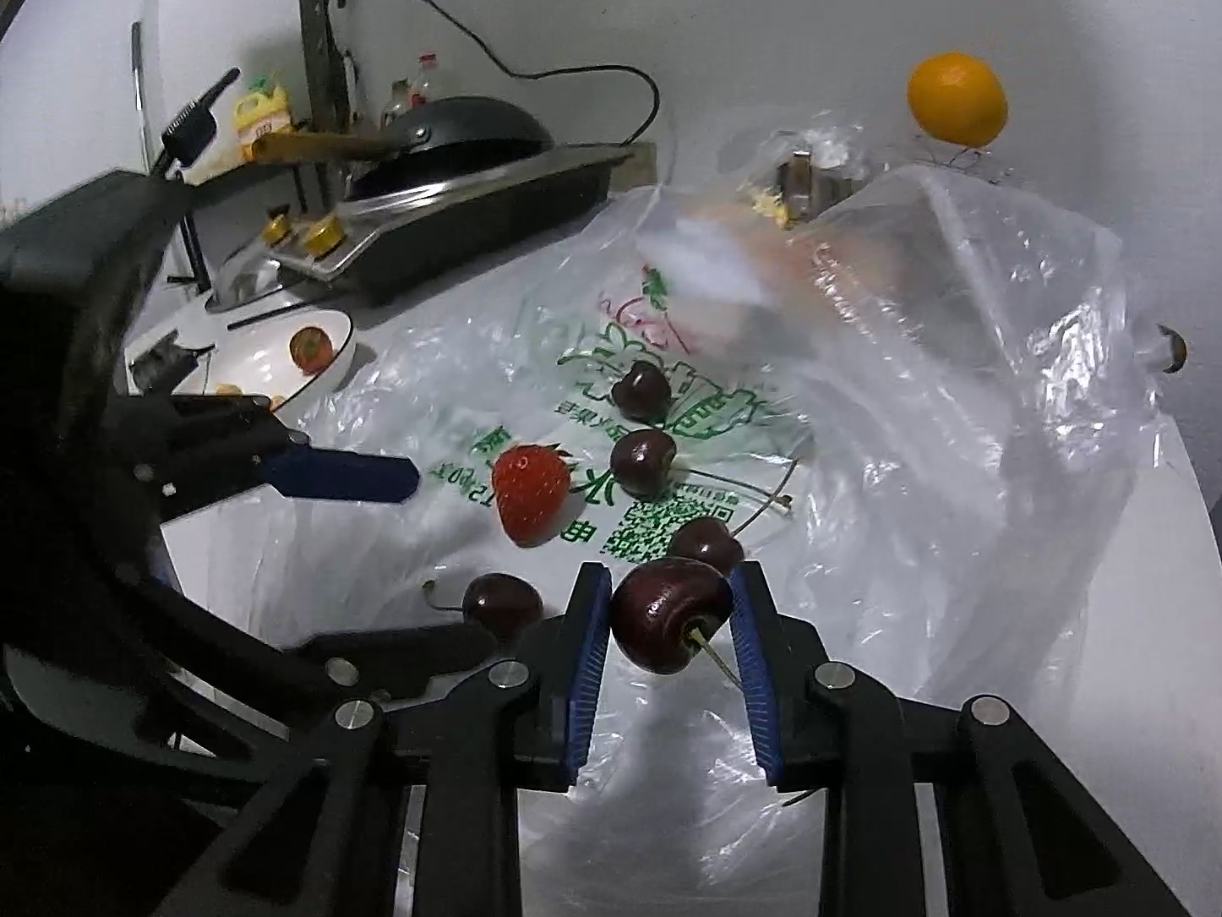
Would someone who claims the round orange at [957, 99] lies left of the image centre be mistaken? yes
If the camera faces along -z, as in OpenGL, which would have the larger z coordinate, the round orange at [957, 99] or the cherry at [668, 623]? the cherry
Would panning the wrist camera slightly left bring the round orange at [957, 99] nearer the image centre? no
Suppose you tipped the photo onto its side so its top edge faced right. Which of the round orange at [957, 99] or the cherry at [668, 623] would sit nearer the left edge? the cherry
When rendering a z-buffer whose values increase with distance from the camera, which has the smaller value, the round orange at [957, 99] or the cherry at [668, 623]? the cherry
